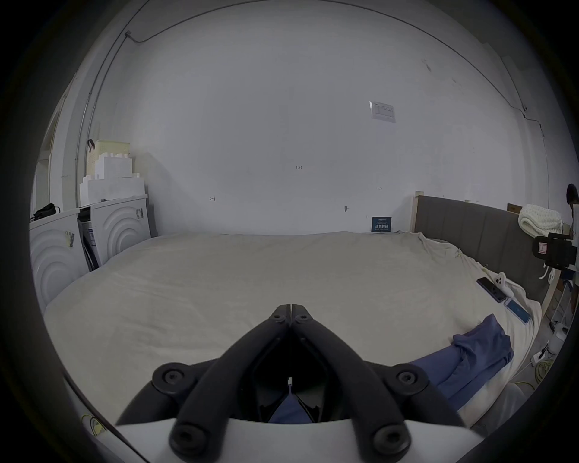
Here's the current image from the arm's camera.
camera to the point at [262, 250] distance pls
(A) 0.53 metres (B) 0.85 metres (C) 1.38 metres
(B) 0.85 metres
What's the distance from my viewpoint to the point at [340, 306]?
(A) 0.43 metres (B) 0.20 metres
(A) 0.43 metres
If you measured straight from the point at [262, 250] to the point at [412, 253] with a ruler, what would you get?
(A) 0.78 metres (B) 1.27 metres (C) 0.48 metres (D) 0.29 metres
(A) 0.78 metres
how much farther is the point at [352, 131] compared to the point at [412, 253]
(A) 0.32 metres (B) 0.17 metres (C) 0.09 metres (D) 0.61 metres
(A) 0.32 metres
How far into the scene is the point at [279, 111], counting from the camera?
(A) 0.52 metres (B) 1.02 metres
(B) 1.02 metres
Give me the depth of the point at [323, 340].
(A) 0.07 metres (B) 0.11 metres (C) 0.17 metres
(A) 0.07 metres
